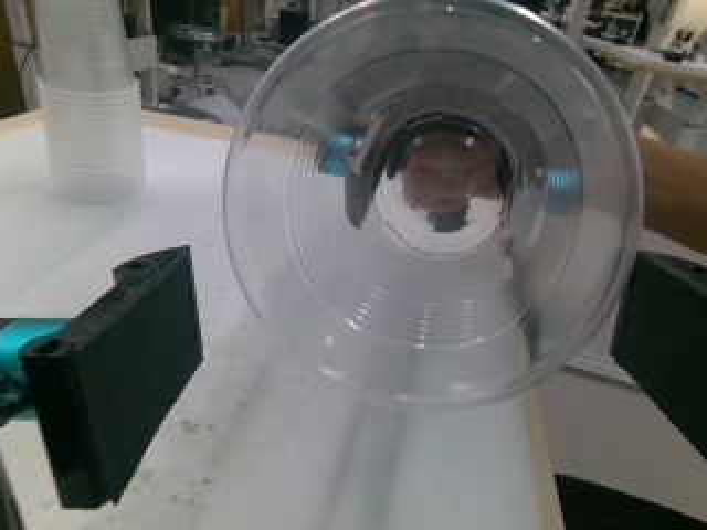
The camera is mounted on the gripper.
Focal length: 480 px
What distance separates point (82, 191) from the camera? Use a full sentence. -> From the viewpoint of this photo, point (82, 191) is 385mm away.
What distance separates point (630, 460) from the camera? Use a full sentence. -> From the viewpoint of this photo, point (630, 460) is 916mm away.
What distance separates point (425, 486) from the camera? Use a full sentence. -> From the viewpoint of this photo, point (425, 486) is 214mm away.
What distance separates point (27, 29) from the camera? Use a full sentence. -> From the viewpoint of this photo, point (27, 29) is 1861mm away.
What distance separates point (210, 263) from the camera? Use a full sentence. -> From the viewpoint of this photo, point (210, 263) is 342mm away.
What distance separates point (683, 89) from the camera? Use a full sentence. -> From the viewpoint of this photo, point (683, 89) is 3036mm away.
